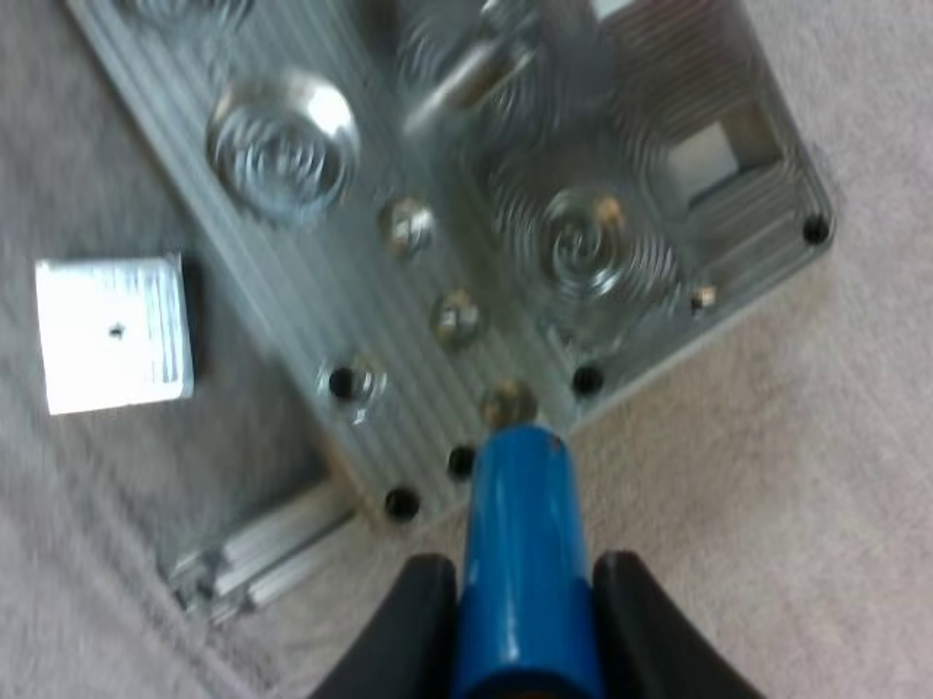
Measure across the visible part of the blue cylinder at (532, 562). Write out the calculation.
Actual span ≈ 1.5 cm
Opposite edges: (465, 562), (586, 562)
Span in the image = 586 - 465 = 121 px
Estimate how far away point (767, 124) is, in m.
0.290
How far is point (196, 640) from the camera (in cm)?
29.6
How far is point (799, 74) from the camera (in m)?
0.359
